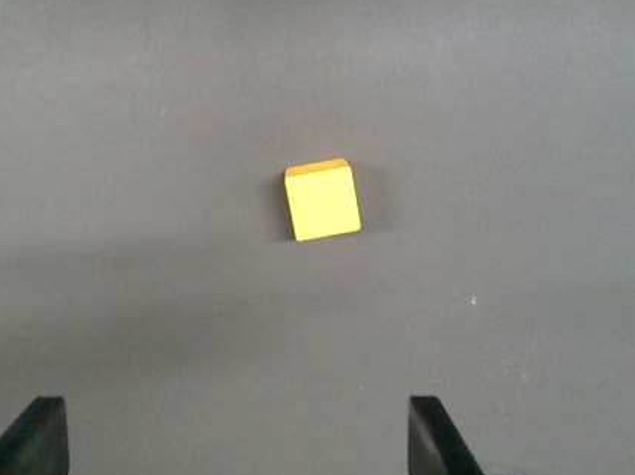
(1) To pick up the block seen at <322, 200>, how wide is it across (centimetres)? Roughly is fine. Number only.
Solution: 5
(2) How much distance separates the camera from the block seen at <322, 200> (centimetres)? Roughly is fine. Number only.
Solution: 44
